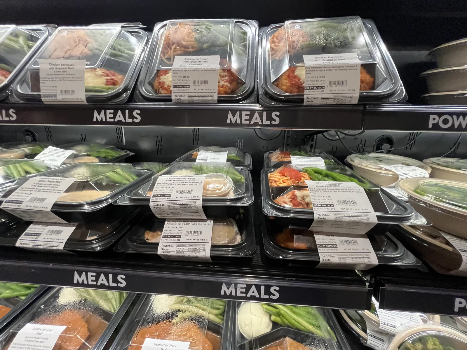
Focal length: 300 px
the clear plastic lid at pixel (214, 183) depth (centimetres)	45
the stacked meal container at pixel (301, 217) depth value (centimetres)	40
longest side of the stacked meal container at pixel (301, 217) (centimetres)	24
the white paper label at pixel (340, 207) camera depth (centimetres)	39
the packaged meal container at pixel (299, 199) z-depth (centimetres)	43
